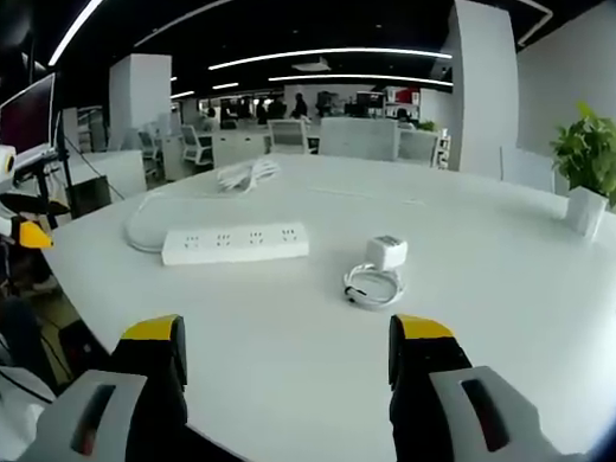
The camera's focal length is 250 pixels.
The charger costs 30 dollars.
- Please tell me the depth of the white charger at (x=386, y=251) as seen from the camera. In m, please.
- roughly 0.292 m
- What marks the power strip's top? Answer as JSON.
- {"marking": "a row of socket slots"}
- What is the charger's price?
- 30 dollars
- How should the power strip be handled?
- Grip its sides; keep it dry.
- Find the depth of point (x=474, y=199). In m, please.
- roughly 0.616 m
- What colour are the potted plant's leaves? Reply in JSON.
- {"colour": "green"}
